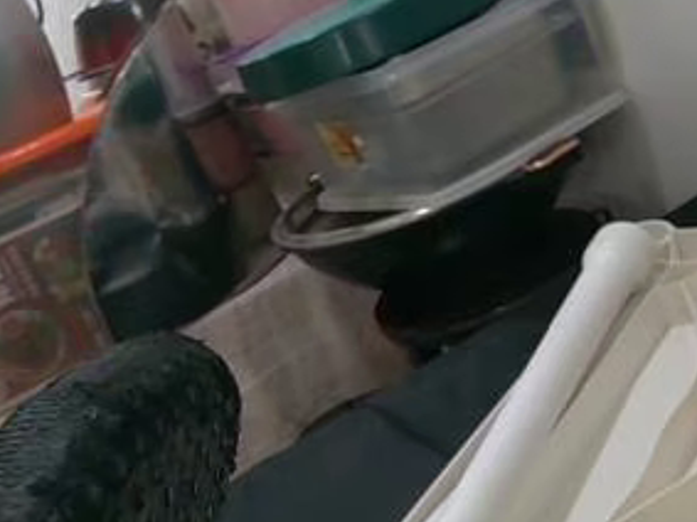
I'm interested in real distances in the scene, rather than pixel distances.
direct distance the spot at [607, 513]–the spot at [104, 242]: 66.8 centimetres.
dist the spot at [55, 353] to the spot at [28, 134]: 22.0 centimetres.
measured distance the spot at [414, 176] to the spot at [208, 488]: 82.9 centimetres.
